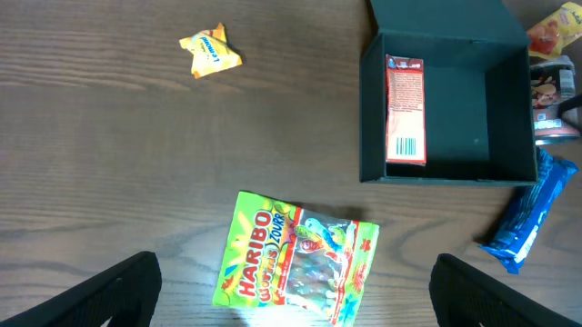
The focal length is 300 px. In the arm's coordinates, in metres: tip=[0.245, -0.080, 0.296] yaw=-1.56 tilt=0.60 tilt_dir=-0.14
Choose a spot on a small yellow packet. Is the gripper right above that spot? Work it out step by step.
Small yellow packet: pixel (215, 58)
Spot straight below the gripper: (268, 221)
Gap right in the picture ≈ -0.075 m
Gap up in the picture ≈ 0.207 m
Picture right, in the arm's axes = (cos(yaw), sin(yaw)) = (cos(-1.56), sin(-1.56)) = (0.011, -1.000)
Picture up, in the arm's axes = (-sin(yaw), cos(yaw)) = (1.000, 0.011)
Move = gap right · picture right + gap up · picture up = -0.075 · (0.011, -1.000) + 0.207 · (1.000, 0.011) = (0.206, 0.077) m
Target = tip + move = (0.245, -0.080) + (0.206, 0.077) = (0.451, -0.003) m
Distance to move = √(0.206² + 0.077²) = 0.220 m
Lined up (within 0.02 m)? 0.220 ≥ 0.02, so no
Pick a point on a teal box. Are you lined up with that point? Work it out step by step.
Teal box: pixel (464, 34)
Spot straight below the gripper: (268, 221)
Gap right in the picture ≈ 0.240 m
Gap up in the picture ≈ 0.235 m
Picture right, in the arm's axes = (cos(yaw), sin(yaw)) = (cos(-1.56), sin(-1.56)) = (0.011, -1.000)
Picture up, in the arm's axes = (-sin(yaw), cos(yaw)) = (1.000, 0.011)
Move = gap right · picture right + gap up · picture up = 0.240 · (0.011, -1.000) + 0.235 · (1.000, 0.011) = (0.238, -0.237) m
Target = tip + move = (0.245, -0.080) + (0.238, -0.237) = (0.483, -0.317) m
Distance to move = √(0.238² + (-0.237)²) = 0.336 m
Lined up (within 0.02 m)? 0.336 ≥ 0.02, so no
